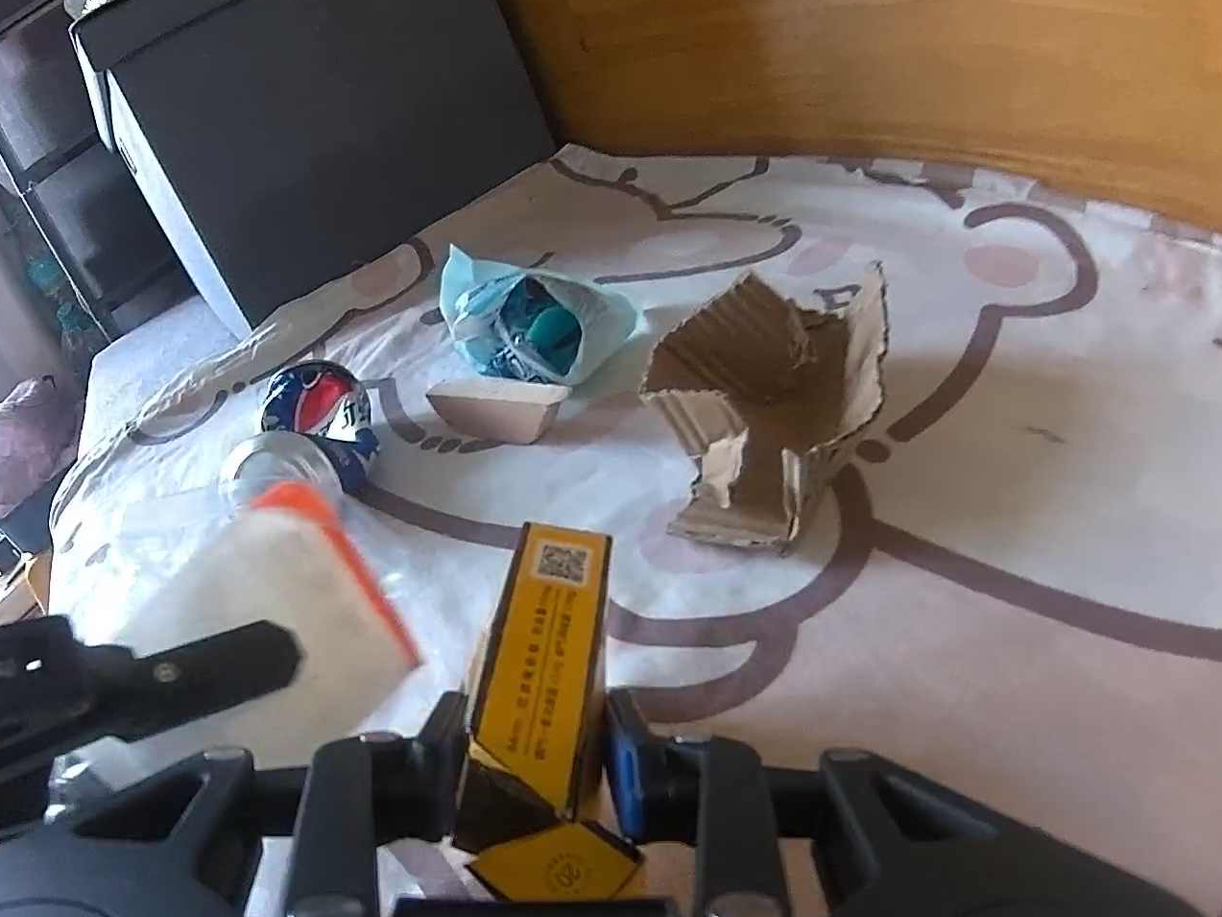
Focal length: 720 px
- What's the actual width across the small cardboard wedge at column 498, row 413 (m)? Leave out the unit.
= 0.029
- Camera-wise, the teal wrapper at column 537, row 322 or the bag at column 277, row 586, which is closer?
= bag
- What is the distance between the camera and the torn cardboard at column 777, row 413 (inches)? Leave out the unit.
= 9.5
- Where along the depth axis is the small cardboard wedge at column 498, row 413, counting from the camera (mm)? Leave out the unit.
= 321
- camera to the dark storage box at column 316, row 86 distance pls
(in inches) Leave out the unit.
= 19.4
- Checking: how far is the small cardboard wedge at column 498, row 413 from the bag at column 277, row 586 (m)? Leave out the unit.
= 0.161
